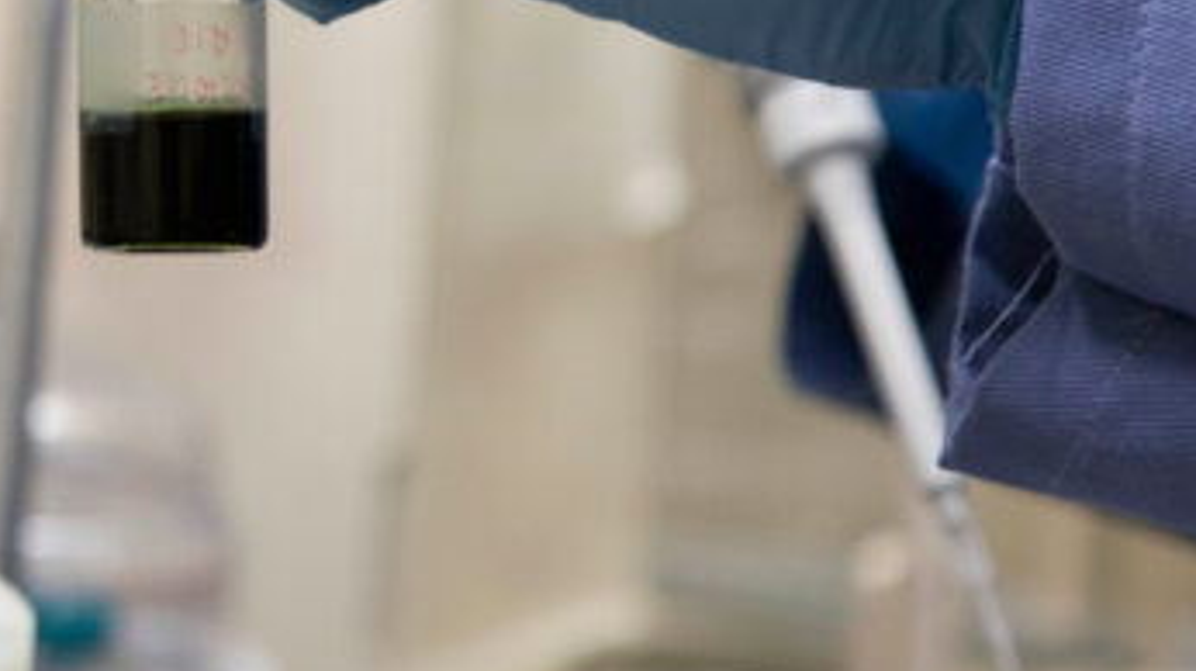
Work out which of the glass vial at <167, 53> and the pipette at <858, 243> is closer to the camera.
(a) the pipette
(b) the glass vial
b
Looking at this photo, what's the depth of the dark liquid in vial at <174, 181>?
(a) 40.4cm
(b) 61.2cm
b
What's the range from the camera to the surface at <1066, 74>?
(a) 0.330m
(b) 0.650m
b
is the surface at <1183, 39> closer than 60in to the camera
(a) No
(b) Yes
b
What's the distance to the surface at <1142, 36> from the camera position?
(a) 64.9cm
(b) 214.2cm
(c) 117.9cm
a
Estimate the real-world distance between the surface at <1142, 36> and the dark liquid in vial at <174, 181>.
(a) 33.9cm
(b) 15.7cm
b
